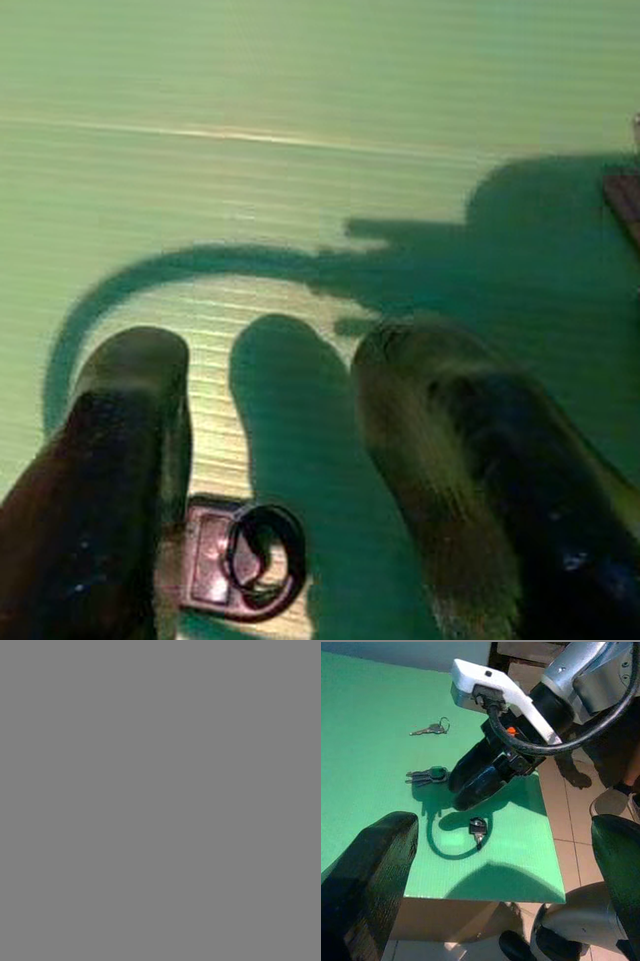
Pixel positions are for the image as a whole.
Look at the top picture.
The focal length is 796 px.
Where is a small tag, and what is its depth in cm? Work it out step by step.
Position in the image: (241, 554)
Endpoints: (240, 620), (250, 504)
Size in pixels = sqrt((250 - 240)**2 + (620 - 504)**2) = 116 px
Physical size ~ 1.8 cm
Depth = focal length * physical size / size in pixels = 796 * 1.8 / 116 = 12.4 cm
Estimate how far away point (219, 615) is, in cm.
13.1
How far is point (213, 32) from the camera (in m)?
0.163
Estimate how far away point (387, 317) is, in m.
0.144
